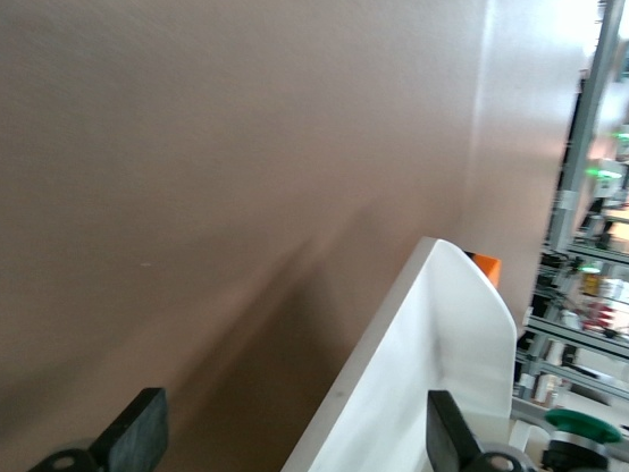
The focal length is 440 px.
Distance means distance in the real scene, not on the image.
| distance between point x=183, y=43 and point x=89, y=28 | 4.2 cm |
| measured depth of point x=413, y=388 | 28.7 cm |
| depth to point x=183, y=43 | 20.0 cm |
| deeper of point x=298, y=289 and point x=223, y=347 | point x=298, y=289 |
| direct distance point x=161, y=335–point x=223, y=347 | 4.8 cm |
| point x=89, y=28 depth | 16.7 cm |
